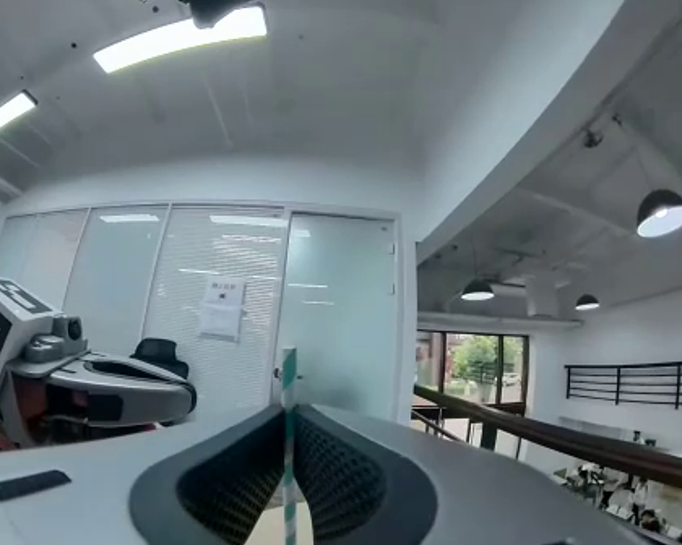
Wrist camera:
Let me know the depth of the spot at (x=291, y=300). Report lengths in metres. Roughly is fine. 1.84 metres
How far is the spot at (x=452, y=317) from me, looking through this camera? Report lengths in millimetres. 4597 millimetres
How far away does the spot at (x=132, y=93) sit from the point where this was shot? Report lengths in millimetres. 1822 millimetres
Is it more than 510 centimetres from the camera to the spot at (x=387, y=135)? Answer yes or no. no
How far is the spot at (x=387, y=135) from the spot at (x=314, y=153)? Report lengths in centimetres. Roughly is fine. 77 centimetres
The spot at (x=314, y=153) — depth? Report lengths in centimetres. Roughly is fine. 223 centimetres
